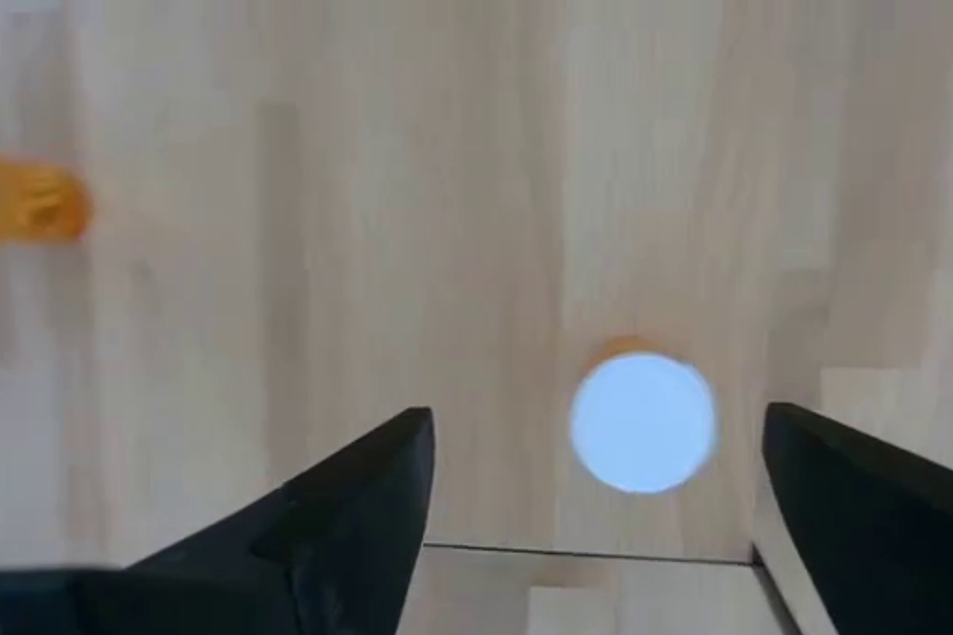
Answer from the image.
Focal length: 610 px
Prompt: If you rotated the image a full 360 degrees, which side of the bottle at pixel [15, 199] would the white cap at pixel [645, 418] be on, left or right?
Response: right

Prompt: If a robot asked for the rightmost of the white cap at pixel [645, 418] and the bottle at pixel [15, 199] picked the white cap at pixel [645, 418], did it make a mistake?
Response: no

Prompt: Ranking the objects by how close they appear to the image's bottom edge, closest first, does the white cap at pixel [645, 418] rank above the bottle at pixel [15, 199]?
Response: yes

